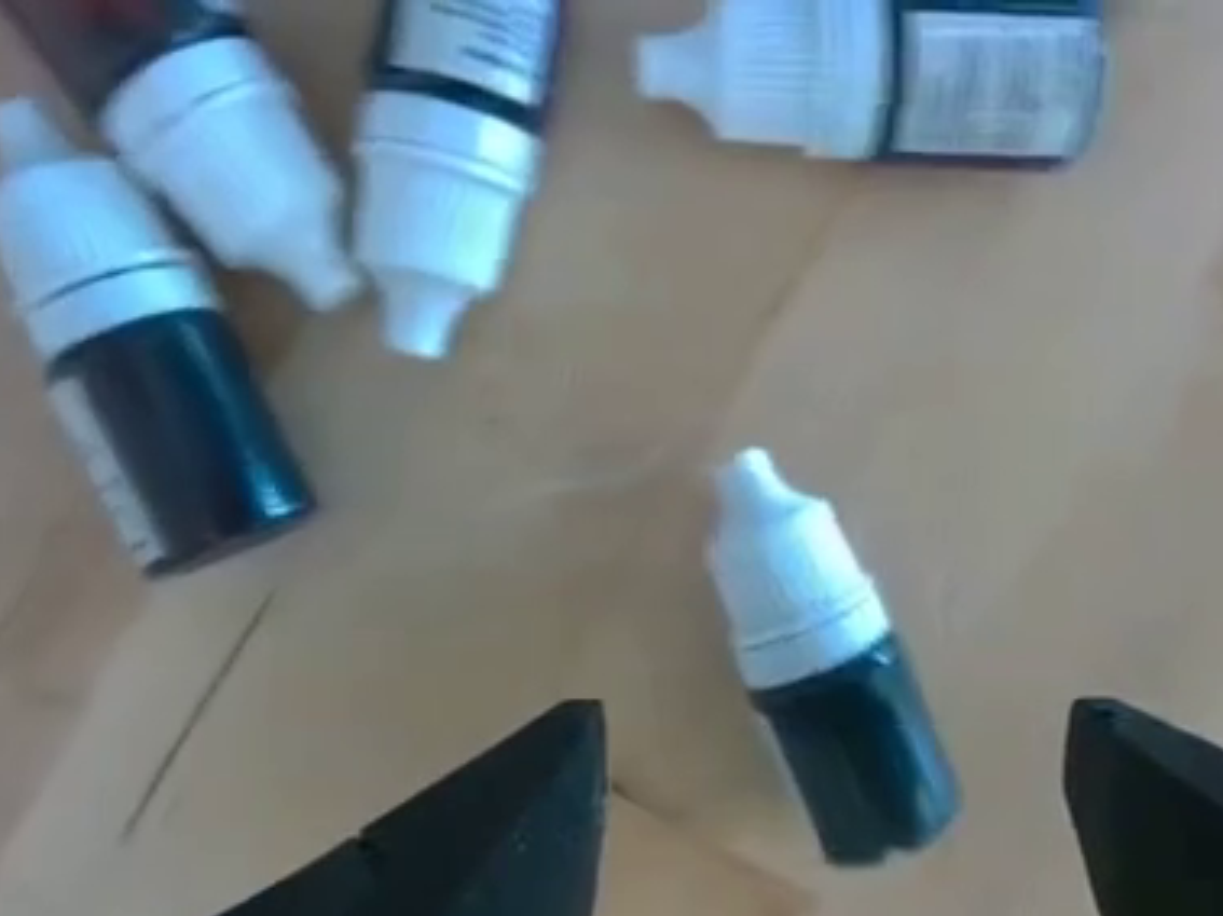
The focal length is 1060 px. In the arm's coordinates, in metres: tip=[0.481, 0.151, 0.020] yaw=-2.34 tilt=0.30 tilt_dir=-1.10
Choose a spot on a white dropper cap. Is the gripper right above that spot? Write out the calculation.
White dropper cap: at (778, 66)
Where the gripper would land: (849, 736)
Gap right in the image ≈ -0.009 m
Gap up in the image ≈ 0.072 m
Image right, in the arm's axes = (cos(yaw), sin(yaw)) = (cos(-2.34), sin(-2.34)) = (-0.696, -0.718)
Image up, in the arm's axes = (-sin(yaw), cos(yaw)) = (0.718, -0.696)
Move = gap right · image right + gap up · image up = -0.009 · (-0.696, -0.718) + 0.072 · (0.718, -0.696) = (0.058, -0.044) m
New position = tip + move = (0.481, 0.151) + (0.058, -0.044) = (0.539, 0.107) m
Distance to move = √(0.058² + (-0.044)²) = 0.073 m
Lined up (within 0.02 m)? 0.073 ≥ 0.02, so no
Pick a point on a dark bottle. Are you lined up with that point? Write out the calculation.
Dark bottle: at (160, 406)
Where the gripper would land: (849, 736)
Gap right in the image ≈ -0.071 m
Gap up in the image ≈ 0.036 m
Image right, in the arm's axes = (cos(yaw), sin(yaw)) = (cos(-2.34), sin(-2.34)) = (-0.696, -0.718)
Image up, in the arm's axes = (-sin(yaw), cos(yaw)) = (0.718, -0.696)
Move = gap right · image right + gap up · image up = -0.071 · (-0.696, -0.718) + 0.036 · (0.718, -0.696) = (0.075, 0.026) m
New position = tip + move = (0.481, 0.151) + (0.075, 0.026) = (0.556, 0.177) m
Distance to move = √(0.075² + 0.026²) = 0.079 m
Lined up (within 0.02 m)? 0.079 ≥ 0.02, so no
